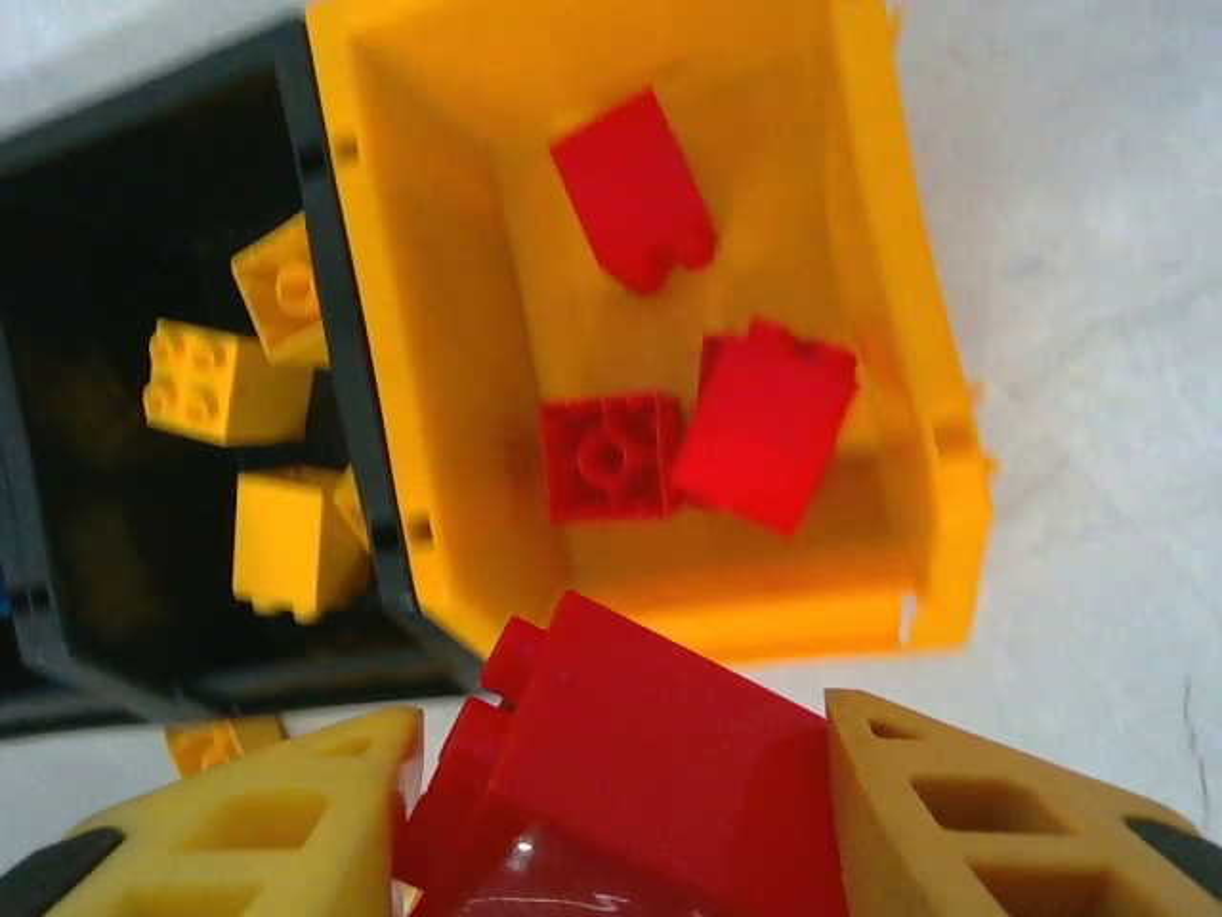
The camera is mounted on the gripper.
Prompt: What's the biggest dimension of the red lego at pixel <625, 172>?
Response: 4.5 cm

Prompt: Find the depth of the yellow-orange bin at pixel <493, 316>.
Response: 21.5 cm

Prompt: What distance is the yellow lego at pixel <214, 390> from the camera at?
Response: 22.9 cm

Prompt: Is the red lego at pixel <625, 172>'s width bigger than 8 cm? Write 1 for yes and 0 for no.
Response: 0

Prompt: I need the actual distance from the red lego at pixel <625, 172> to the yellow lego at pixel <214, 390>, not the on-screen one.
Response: 14.0 cm

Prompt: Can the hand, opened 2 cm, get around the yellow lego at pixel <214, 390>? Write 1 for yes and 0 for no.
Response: 0

